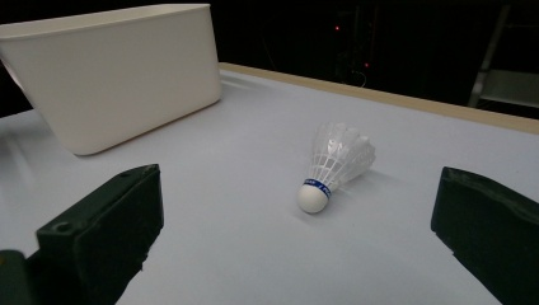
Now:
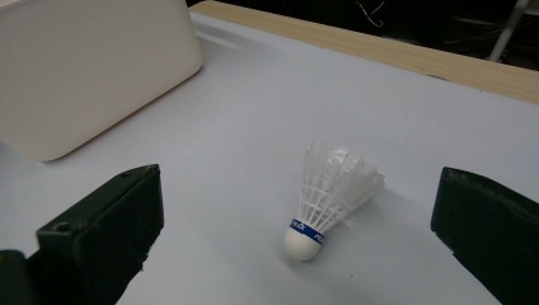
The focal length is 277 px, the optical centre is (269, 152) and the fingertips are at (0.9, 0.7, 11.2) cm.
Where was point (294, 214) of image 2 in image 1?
[306, 178]
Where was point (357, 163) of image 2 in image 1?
[355, 134]
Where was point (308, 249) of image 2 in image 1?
[318, 200]
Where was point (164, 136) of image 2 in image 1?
[188, 141]
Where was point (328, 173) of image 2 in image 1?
[333, 142]
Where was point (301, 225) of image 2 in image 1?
[313, 181]
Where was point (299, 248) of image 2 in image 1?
[310, 199]
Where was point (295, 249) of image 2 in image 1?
[307, 200]
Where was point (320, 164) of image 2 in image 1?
[326, 137]
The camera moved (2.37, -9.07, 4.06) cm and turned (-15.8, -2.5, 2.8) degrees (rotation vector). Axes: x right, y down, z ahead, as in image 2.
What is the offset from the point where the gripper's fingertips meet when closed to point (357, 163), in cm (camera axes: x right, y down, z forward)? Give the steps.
Match in image 1: (355, 134)
Lens distortion: small
With the camera's turn undone = (355, 134) rotated by (15.8, 2.5, -2.8) degrees = (371, 48)
Shift in y = 48 - 163 = -115 px
Pixels from centre = 48 - 152 = -104 px
Depth = (focal length · move down - pixels from centre · move ahead) / shift = (277 · (-9.07) - (-104) · 4.06) / (-115) = (-2512.39 - (-422.24)) / (-115) = -2090.15 / (-115) = 18.2 cm
Right of the camera = (x - centre x) · depth / focal length = (357 - 269) · 18.2 / 277 = 5.8 cm
Down from the camera = (y - centre y) · depth / focal length = (163 - 152) · 18.2 / 277 = 0.7 cm
Offset = (right, down, depth) - fingertips = (5.8, 0.7, 18.2) - (0.9, 0.7, 11.2) = (4.9, 0.0, 7.0) cm
Would the fingertips close on that exact spot? no
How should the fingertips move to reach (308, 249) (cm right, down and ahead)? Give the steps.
Match in image 1: (318, 200)
Lens distortion: small
With the camera's turn undone = (318, 200) rotated by (15.8, 2.5, -2.8) degrees = (331, 120)
Shift in y = 120 - 249 = -129 px
Pixels from centre = 120 - 152 = -32 px
Depth = (focal length · move down - pixels from centre · move ahead) / shift = (277 · (-9.07) - (-32) · 4.06) / (-129) = (-2512.39 - (-129.92)) / (-129) = -2382.47 / (-129) = 18.5 cm
Right of the camera = (x - centre x) · depth / focal length = (308 - 269) · 18.5 / 277 = 2.6 cm
Down from the camera = (y - centre y) · depth / focal length = (249 - 152) · 18.5 / 277 = 6.5 cm
Offset = (right, down, depth) - fingertips = (2.6, 6.5, 18.5) - (0.9, 0.7, 11.2) = (1.7, 5.8, 7.3) cm
Would the fingertips close on that exact spot? no
